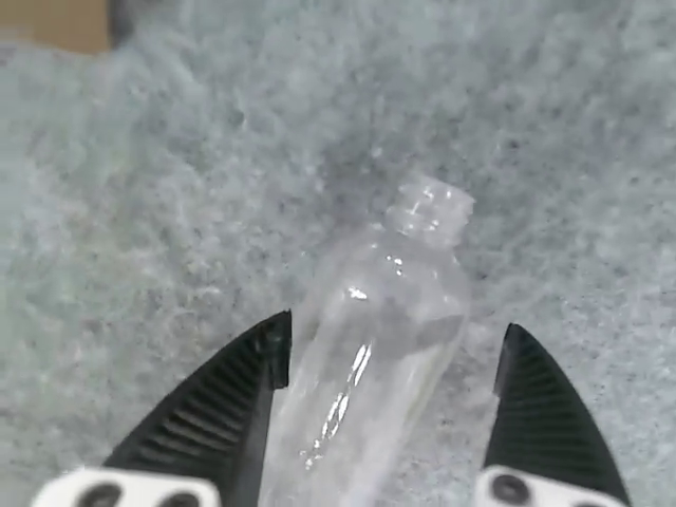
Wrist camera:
quick check: the point at <176, 353> or the point at <77, 45> closer to cam? Tell me briefly.
Answer: Should be the point at <77, 45>.
The point at <481, 307>: less than 100 mm from camera?
Answer: No
Please identify which of the point at <293, 21> and the point at <40, 315> is nearest the camera. Tell me briefly.
Answer: The point at <293, 21> sits closer.
Please tell me the depth of the point at <265, 202> as seen from the camera. Tell me briefly.
Answer: Depth: 140 mm.
